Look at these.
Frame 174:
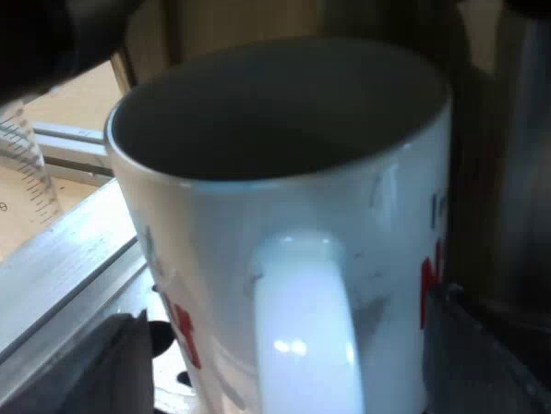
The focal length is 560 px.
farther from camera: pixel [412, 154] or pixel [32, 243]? pixel [32, 243]
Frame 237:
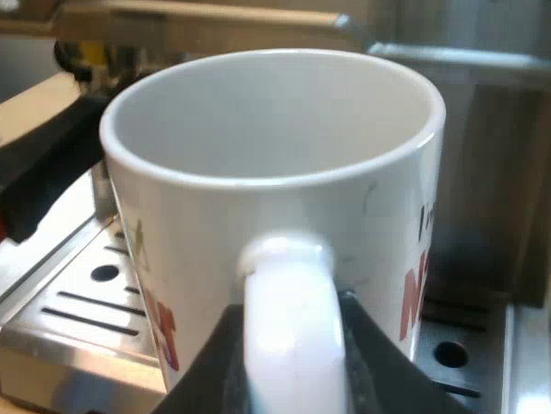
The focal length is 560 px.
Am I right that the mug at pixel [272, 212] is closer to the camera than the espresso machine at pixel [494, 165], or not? Yes
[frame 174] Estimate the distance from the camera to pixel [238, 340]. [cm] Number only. 12.5
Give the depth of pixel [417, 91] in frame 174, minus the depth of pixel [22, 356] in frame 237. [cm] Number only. -18.6
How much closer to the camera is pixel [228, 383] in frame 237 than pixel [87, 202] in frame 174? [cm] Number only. 22.4
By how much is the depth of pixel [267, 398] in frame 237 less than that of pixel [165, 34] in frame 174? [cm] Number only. 10.8
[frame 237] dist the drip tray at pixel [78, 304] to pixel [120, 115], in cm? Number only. 23.9
